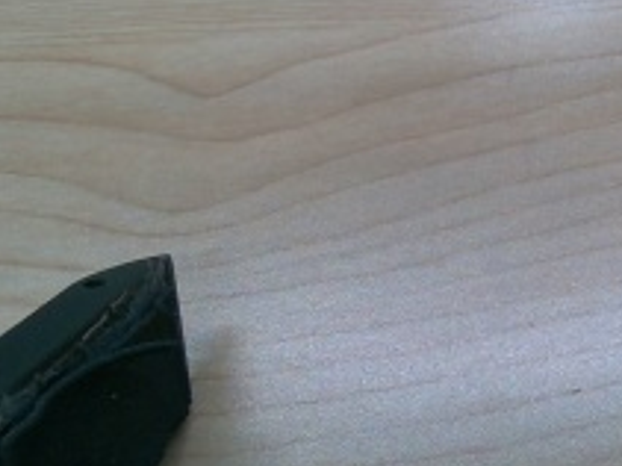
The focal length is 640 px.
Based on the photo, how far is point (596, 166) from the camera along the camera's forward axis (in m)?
0.11

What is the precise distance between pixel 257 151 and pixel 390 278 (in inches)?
1.37

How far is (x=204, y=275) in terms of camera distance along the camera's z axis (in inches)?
4.31

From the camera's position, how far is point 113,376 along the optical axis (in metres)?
0.07

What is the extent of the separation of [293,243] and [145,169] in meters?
0.03

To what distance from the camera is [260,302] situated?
0.345ft

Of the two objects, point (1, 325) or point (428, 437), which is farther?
point (1, 325)

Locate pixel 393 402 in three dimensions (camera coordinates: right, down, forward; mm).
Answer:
(12, 25, 93)

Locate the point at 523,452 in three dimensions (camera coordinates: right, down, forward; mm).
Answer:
(30, 31, 86)

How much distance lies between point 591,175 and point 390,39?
0.156 feet

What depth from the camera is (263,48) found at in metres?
0.13

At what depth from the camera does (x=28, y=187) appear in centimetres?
12.4

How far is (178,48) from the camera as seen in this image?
0.14 metres

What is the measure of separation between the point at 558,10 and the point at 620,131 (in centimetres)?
3.1

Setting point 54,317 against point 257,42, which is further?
point 257,42

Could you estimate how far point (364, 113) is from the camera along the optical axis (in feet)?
0.39

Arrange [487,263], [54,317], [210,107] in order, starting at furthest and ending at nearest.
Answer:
[210,107] → [487,263] → [54,317]

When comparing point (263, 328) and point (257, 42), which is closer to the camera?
point (263, 328)

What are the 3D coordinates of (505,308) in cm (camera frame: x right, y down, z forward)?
(3.1, 1.2, 9.7)

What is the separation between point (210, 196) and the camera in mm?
117

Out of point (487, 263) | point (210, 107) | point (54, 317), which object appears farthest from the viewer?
point (210, 107)

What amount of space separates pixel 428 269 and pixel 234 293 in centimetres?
3.2

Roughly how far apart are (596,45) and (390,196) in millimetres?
52
